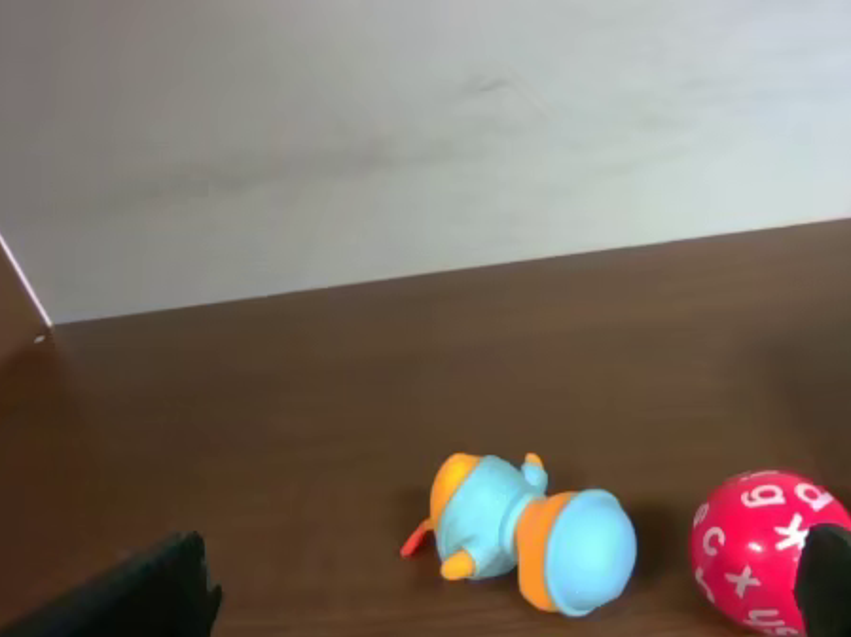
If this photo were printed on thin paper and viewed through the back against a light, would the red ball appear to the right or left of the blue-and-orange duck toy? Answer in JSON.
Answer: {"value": "left"}
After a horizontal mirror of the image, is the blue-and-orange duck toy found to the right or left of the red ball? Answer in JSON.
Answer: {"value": "right"}
